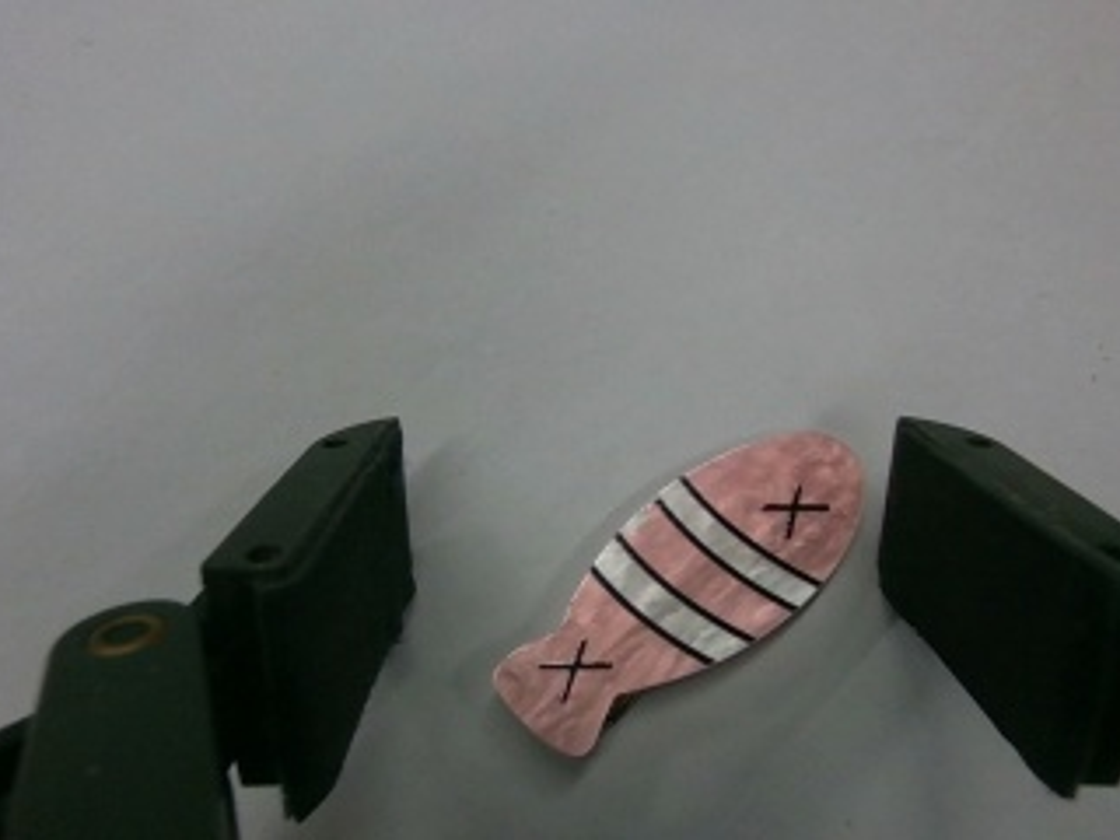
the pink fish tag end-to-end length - 5.9 centimetres.
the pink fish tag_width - 2.2 centimetres.
